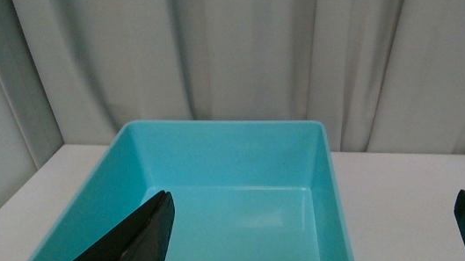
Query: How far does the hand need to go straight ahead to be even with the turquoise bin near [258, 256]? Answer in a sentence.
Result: In the pointing direction, the distance still to close between the jaws and the turquoise bin is 17.6 cm.
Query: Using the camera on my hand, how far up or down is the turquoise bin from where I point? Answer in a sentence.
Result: Viewed through the wrist-mounted camera, the turquoise bin is displaced vertically from the gripper's boresight by 24.6 cm down.
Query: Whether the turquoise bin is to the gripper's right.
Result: no
